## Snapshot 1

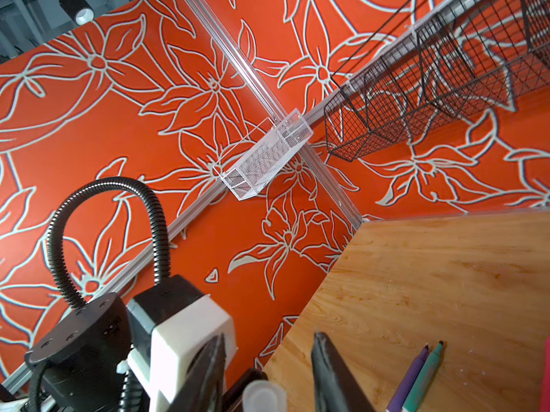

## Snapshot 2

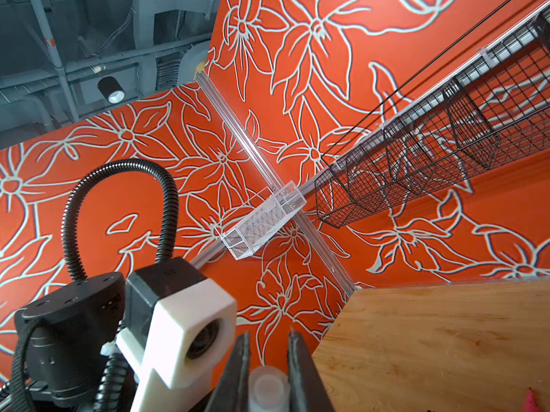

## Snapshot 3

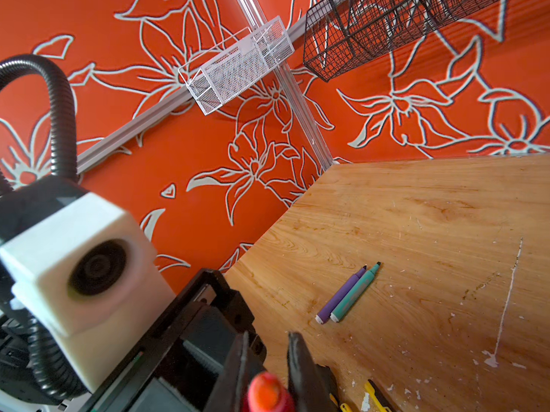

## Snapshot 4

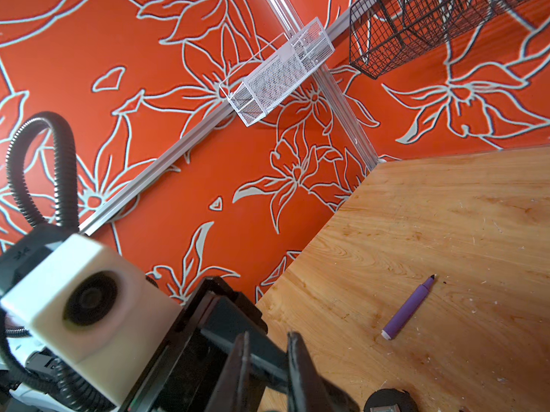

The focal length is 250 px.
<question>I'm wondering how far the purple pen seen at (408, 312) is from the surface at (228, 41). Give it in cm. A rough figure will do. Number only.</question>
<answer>71</answer>
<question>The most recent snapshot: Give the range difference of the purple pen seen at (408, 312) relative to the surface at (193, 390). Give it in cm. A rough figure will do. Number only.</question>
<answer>26</answer>
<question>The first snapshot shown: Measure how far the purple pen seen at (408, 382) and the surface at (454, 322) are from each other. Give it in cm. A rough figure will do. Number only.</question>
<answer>13</answer>
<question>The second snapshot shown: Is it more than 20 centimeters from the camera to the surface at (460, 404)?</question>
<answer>Yes</answer>
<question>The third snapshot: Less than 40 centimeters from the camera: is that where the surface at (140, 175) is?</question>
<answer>No</answer>
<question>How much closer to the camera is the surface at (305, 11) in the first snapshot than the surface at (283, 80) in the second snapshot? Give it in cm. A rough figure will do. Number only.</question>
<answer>14</answer>
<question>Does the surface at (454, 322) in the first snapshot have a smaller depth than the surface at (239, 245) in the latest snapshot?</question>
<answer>Yes</answer>
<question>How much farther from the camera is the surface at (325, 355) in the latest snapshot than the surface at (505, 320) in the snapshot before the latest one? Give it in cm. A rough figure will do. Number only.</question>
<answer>15</answer>
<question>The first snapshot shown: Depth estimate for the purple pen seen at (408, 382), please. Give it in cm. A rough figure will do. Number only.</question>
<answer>41</answer>
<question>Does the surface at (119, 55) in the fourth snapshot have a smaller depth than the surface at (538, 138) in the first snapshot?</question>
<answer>No</answer>
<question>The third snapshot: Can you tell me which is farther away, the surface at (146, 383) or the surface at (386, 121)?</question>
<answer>surface at (386, 121)</answer>
